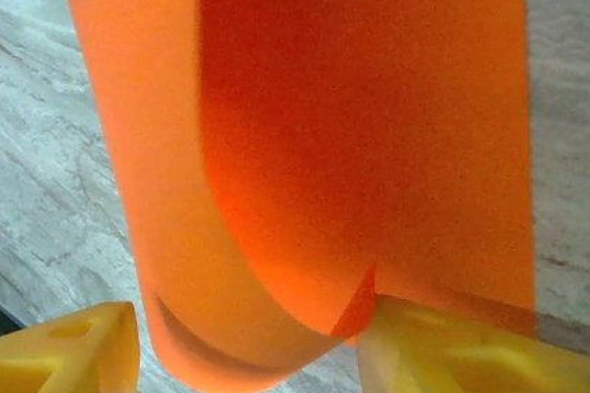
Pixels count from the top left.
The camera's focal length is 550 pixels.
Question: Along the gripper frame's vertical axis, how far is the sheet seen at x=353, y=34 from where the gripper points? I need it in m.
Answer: 0.05 m up.

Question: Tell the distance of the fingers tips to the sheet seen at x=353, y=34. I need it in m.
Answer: 0.05 m.

